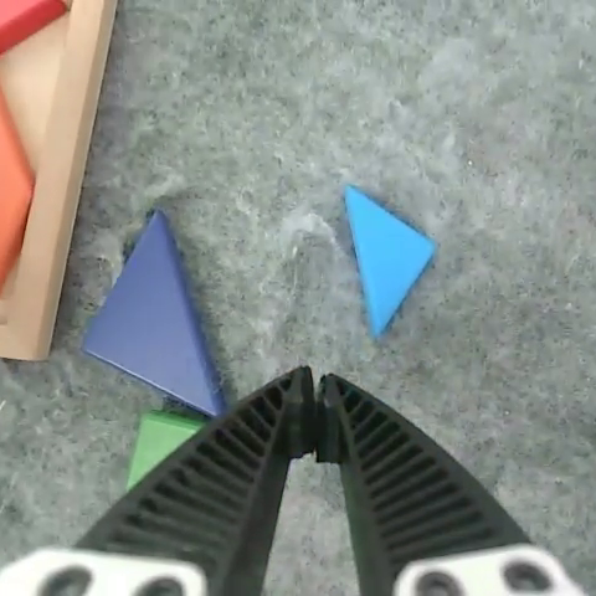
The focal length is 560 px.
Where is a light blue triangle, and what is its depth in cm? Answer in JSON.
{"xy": [384, 253], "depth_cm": 17.5}
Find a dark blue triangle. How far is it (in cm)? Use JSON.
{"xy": [152, 323], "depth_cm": 16.8}
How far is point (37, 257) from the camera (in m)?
0.168
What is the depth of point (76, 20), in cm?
17.3
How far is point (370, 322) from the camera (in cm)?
18.0
